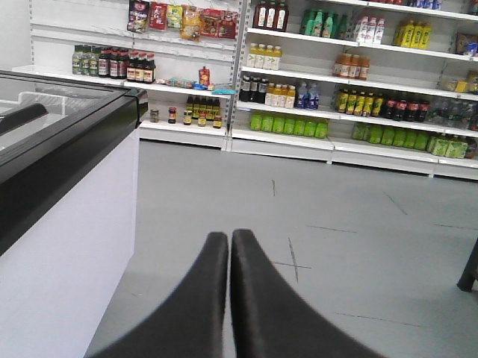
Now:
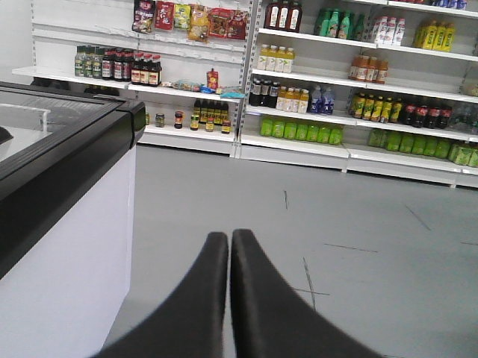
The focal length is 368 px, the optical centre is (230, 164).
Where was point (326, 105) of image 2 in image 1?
[311, 100]
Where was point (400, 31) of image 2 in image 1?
[380, 30]
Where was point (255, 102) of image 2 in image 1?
[244, 98]
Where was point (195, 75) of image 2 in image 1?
[187, 73]
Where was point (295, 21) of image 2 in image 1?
[282, 21]
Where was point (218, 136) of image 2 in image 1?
[210, 131]
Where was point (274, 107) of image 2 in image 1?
[263, 102]
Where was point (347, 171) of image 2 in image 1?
[332, 163]
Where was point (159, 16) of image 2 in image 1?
[153, 16]
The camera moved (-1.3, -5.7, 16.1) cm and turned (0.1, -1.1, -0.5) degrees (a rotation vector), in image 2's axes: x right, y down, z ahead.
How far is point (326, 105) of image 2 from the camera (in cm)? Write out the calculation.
Match in image 1: (311, 100)
Lens distortion: small
With the camera's turn undone = (311, 100) rotated by (-0.1, 1.1, 0.5) degrees = (319, 101)
Disparity in x = 319 - 326 = -7 px, too small to triangulate
Depth: about 296.1 cm
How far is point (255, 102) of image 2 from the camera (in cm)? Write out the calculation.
Match in image 1: (244, 98)
Lens distortion: small
With the camera's turn undone = (244, 98) rotated by (-0.1, 1.1, 0.5) degrees = (252, 99)
Disparity in x = 252 - 255 = -3 px, too small to triangulate
Depth: about 301.8 cm
